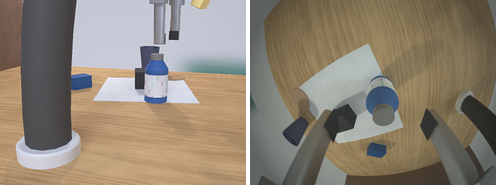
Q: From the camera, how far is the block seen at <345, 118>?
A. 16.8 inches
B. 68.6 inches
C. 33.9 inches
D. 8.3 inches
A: D
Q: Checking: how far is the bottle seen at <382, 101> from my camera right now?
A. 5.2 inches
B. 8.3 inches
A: A
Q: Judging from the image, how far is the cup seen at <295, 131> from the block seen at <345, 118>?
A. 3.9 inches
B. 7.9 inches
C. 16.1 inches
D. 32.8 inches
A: B
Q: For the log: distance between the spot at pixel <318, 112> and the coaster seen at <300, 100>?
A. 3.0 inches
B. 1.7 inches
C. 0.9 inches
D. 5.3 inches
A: A
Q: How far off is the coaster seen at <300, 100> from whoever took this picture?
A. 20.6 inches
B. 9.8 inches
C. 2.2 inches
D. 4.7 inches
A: B
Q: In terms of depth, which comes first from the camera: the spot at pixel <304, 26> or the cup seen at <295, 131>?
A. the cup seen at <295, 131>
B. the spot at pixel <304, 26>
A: B
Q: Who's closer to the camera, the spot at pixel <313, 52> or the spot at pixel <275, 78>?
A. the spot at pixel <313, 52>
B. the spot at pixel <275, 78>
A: A
